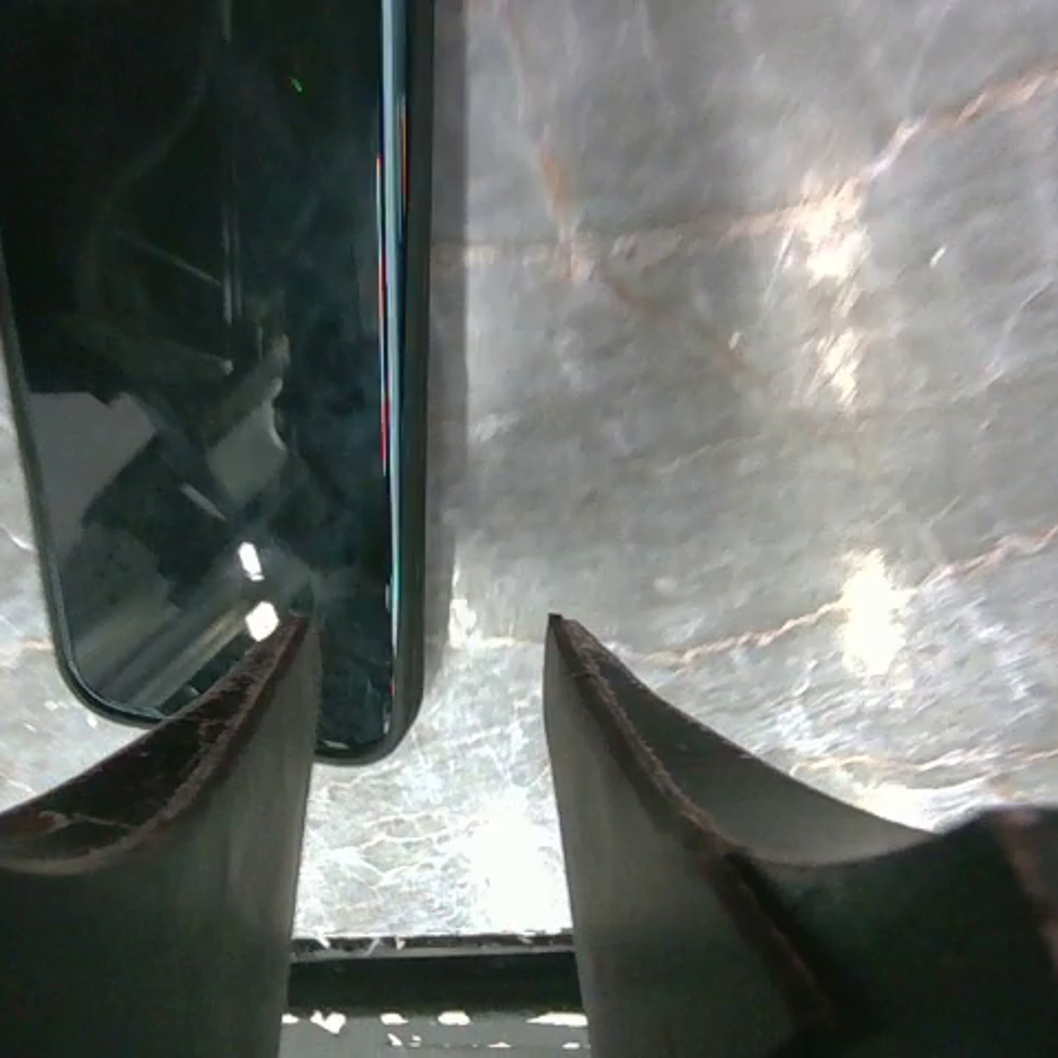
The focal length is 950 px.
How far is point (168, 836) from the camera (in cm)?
7.0
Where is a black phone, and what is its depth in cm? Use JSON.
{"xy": [197, 126], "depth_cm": 15.0}
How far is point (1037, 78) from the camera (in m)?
0.13
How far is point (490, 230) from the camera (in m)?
0.15
